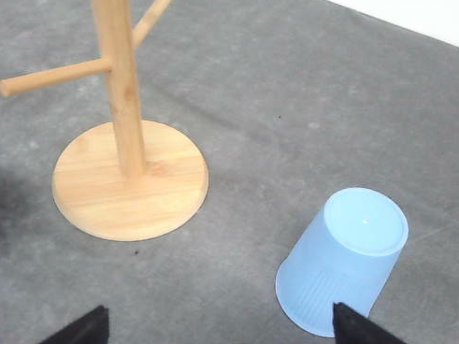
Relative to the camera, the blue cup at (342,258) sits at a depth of 28 cm.
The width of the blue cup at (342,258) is 7 cm.
